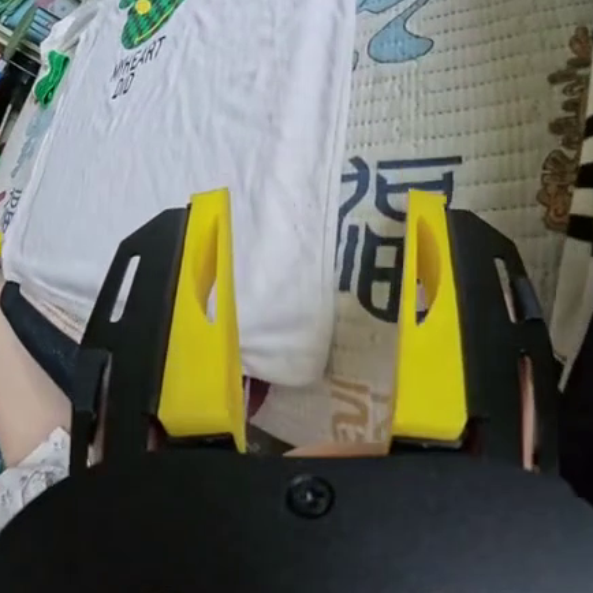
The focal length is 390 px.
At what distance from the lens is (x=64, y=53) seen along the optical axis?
0.86m

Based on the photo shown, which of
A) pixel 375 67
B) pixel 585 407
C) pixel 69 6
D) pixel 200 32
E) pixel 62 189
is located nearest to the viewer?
pixel 585 407

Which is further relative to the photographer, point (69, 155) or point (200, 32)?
point (69, 155)

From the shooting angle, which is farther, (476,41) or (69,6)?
(69,6)

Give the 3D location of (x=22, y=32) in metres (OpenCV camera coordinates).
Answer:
(-1.980, -1.700, 1.885)

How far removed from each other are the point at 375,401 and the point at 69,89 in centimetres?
89.2

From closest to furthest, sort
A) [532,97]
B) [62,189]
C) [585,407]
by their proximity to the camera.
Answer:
[585,407] < [532,97] < [62,189]

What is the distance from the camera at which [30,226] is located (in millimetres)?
645

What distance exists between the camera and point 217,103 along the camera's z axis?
36.0 centimetres

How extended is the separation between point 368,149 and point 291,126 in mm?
70

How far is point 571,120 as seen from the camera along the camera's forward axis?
0.19 m

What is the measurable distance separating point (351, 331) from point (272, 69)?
9.81 inches

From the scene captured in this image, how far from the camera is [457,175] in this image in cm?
24.0

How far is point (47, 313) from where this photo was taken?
0.54 meters

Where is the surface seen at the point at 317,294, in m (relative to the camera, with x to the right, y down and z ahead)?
(0.015, -0.001, 0.281)

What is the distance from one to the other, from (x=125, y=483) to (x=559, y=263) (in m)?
0.24

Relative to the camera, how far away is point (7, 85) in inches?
100.40

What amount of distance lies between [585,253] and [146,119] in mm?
488

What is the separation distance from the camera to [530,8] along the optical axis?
205 millimetres

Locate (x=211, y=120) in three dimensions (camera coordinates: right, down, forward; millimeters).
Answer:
(-89, -175, 362)

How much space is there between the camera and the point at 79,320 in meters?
0.48

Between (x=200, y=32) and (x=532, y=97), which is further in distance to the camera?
(x=200, y=32)

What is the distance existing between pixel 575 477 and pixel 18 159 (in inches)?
49.31
